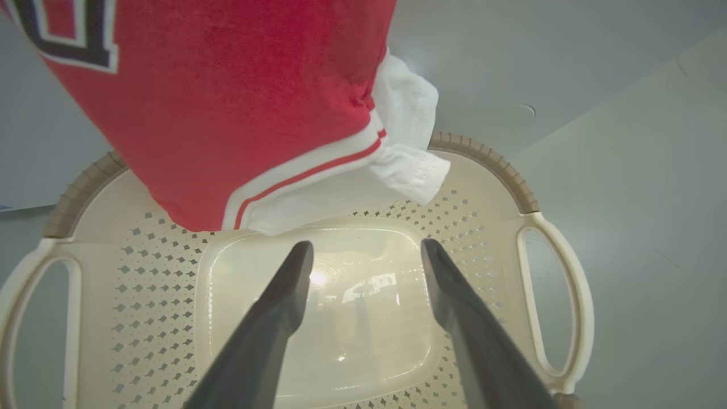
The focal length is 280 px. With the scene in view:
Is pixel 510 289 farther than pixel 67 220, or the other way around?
pixel 510 289

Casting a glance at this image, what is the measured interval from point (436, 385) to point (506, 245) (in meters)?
0.115

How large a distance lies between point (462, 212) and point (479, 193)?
1.9 cm

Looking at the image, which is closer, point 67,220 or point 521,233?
point 67,220

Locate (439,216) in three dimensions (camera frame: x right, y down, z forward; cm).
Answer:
(5.5, 0.0, 20.3)

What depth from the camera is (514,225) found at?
16.0 centimetres

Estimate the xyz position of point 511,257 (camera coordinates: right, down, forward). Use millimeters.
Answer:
(87, 24, 163)

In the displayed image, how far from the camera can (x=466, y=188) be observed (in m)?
0.175

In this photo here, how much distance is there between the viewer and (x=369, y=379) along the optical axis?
0.224 meters

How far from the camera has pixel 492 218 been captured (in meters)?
0.170

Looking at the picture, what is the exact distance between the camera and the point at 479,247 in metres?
0.181

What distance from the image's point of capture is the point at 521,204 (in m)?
0.153

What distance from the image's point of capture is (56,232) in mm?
110

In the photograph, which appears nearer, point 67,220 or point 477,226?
point 67,220

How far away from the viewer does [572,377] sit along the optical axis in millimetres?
130

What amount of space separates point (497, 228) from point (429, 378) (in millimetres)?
125

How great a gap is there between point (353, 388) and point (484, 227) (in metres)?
0.164
